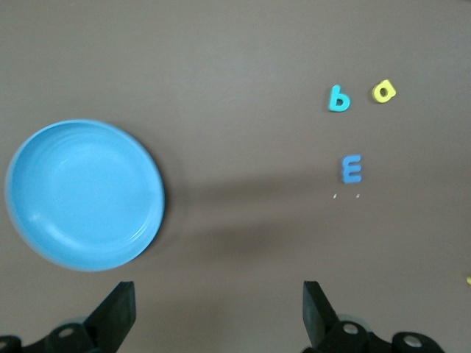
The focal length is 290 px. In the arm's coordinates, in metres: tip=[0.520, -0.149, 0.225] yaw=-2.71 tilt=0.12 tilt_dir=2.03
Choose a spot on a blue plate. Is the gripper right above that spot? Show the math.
Blue plate: at (85, 195)
Going straight down, the gripper lands at: (229, 190)
Offset right in the picture ≈ -0.194 m
Offset up in the picture ≈ 0.000 m
Picture right, in the arm's axes = (cos(yaw), sin(yaw)) = (cos(-2.71), sin(-2.71)) = (-0.908, -0.418)
Picture up, in the arm's axes = (-sin(yaw), cos(yaw)) = (0.418, -0.908)
Move = offset right × picture right + offset up × picture up = -0.194 × (-0.908, -0.418) + 0.000 × (0.418, -0.908) = (0.176, 0.081) m
Goal = tip + move = (0.520, -0.149) + (0.176, 0.081) = (0.696, -0.068) m
Length of the move = √(0.176² + 0.081²) = 0.194 m
Lined up (within 0.02 m)? 0.194 ≥ 0.02, so no
